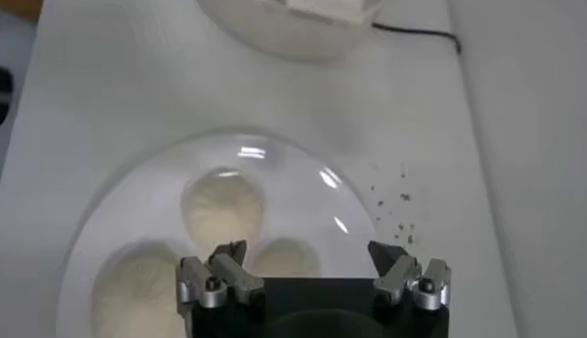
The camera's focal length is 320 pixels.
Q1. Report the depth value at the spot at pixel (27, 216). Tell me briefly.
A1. Estimated at 29.4 centimetres.

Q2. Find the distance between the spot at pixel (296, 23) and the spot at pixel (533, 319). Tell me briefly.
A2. It's about 50.5 centimetres.

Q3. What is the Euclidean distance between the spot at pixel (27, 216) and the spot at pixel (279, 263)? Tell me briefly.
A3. Looks like 24.3 centimetres.

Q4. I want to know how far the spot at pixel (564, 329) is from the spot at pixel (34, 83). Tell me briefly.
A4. They're about 66.5 centimetres apart.

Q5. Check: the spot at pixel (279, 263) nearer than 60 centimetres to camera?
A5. yep

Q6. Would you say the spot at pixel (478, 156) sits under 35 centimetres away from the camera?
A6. nope

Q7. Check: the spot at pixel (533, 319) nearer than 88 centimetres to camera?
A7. yep

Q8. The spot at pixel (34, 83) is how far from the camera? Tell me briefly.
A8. Roughly 32.4 centimetres.

